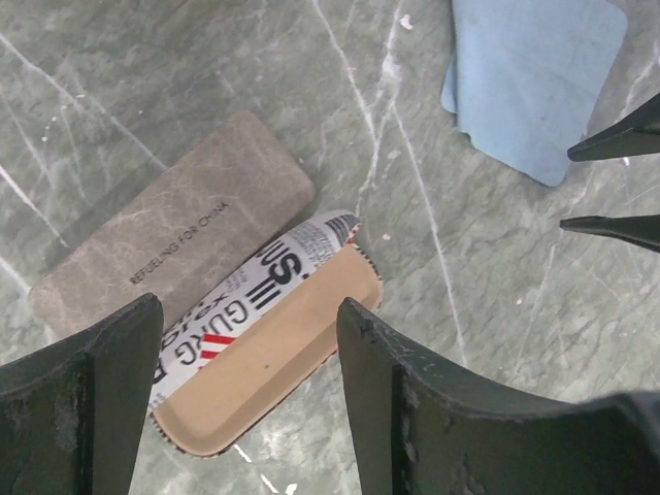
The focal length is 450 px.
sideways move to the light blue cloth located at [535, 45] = 19cm right.
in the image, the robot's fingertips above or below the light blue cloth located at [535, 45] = Below.
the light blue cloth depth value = 30cm.
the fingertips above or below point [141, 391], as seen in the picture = Above.
